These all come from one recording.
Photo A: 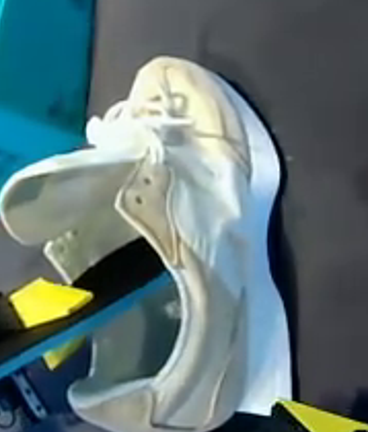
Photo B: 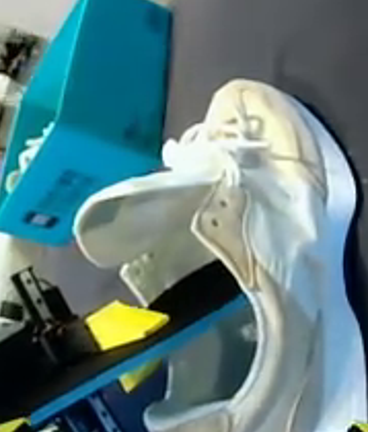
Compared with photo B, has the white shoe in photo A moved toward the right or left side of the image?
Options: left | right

left

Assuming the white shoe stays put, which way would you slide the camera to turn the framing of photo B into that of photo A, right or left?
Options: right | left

right

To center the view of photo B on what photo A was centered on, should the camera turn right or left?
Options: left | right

right

